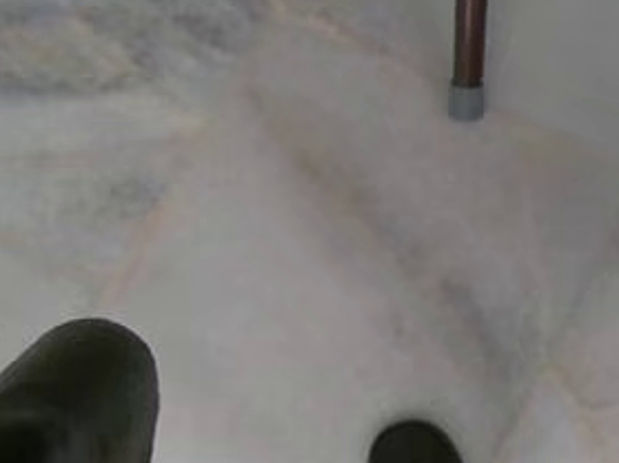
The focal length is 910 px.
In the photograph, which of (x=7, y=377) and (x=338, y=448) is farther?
(x=338, y=448)

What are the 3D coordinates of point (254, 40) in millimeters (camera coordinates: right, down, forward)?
(-36, -127, 637)

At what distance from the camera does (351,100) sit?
62.5 cm

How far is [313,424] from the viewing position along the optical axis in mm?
603

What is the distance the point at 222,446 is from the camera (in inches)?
23.94

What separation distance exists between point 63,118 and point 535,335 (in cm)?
35.3

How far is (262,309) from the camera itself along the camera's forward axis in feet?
2.020

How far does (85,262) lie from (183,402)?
116mm

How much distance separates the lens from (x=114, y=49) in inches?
25.50

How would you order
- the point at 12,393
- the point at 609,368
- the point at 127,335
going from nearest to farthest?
the point at 12,393, the point at 127,335, the point at 609,368

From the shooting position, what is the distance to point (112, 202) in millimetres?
636

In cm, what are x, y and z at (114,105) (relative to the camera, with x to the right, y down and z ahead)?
(-13.1, -8.4, 64.3)

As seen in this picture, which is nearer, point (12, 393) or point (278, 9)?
point (12, 393)

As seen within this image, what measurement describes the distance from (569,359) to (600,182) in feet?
0.398

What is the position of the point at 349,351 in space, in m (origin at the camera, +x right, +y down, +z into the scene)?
(0.028, 0.081, 0.606)

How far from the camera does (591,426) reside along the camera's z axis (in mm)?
582

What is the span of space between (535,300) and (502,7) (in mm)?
199

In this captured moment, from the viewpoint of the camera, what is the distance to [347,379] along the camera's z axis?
604mm

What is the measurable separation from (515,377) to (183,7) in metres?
0.338

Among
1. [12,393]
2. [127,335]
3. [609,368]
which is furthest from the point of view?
[609,368]

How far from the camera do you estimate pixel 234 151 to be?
63.0 centimetres

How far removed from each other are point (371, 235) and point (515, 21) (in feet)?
0.574

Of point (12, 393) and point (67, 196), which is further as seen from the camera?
point (67, 196)
